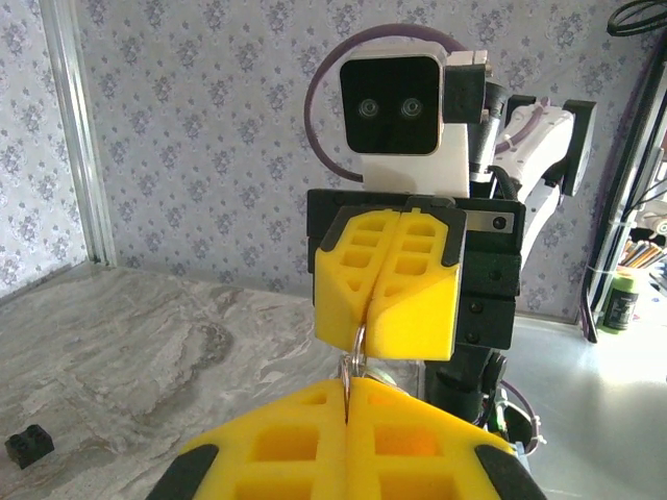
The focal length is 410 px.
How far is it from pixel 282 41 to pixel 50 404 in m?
0.65

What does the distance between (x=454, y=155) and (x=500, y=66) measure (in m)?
0.57

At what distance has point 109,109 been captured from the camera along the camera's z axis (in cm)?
82.0

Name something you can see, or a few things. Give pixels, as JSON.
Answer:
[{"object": "keyring", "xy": [357, 351]}]

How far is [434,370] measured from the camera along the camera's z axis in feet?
1.59

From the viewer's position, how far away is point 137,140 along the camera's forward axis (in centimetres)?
83.3

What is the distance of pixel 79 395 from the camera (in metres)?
0.52

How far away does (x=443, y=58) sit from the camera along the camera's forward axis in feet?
0.54

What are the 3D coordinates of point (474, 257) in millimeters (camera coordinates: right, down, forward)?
(62, 3, 186)

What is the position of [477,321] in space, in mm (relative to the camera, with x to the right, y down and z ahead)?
(64, 32, 187)

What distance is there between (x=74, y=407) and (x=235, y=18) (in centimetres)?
65.3

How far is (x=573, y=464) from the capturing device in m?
0.47

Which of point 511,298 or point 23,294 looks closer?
point 511,298

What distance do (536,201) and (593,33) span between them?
1.142 feet

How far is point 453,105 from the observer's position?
6.64 inches

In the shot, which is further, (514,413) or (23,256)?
(23,256)

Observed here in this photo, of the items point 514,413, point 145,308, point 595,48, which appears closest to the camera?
point 514,413

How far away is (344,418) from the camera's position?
0.07m
